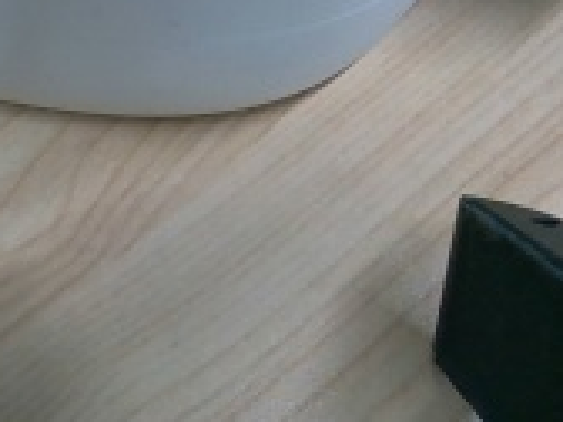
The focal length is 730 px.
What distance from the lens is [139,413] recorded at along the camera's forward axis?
0.097 meters

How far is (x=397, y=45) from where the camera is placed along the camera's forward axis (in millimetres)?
139

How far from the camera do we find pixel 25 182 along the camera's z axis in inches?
4.35

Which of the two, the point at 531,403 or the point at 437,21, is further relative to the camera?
the point at 437,21

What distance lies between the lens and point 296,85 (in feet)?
0.396

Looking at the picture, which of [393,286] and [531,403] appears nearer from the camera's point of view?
[531,403]

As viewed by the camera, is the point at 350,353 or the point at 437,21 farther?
the point at 437,21

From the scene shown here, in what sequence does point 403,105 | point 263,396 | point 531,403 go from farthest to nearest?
point 403,105 → point 263,396 → point 531,403

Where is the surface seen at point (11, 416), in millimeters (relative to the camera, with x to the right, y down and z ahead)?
(-37, 28, 93)

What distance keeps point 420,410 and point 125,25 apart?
6.7 centimetres

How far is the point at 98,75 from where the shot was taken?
0.106 meters

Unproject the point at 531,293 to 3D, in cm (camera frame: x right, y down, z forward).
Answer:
(2.5, 0.9, 8.1)

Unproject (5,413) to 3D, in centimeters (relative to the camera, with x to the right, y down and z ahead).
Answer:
(-3.8, 2.8, 9.3)

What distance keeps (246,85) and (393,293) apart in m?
0.039

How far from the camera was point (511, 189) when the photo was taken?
12.8cm

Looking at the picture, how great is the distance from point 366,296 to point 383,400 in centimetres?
1.6

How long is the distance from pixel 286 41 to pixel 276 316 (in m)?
0.040

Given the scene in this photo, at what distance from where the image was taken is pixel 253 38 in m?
0.105

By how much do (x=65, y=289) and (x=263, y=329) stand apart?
30 mm

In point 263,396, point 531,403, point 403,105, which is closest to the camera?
point 531,403

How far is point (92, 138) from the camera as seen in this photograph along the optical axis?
11.7cm

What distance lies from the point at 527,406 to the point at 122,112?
70 millimetres

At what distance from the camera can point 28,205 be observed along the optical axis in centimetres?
10.9
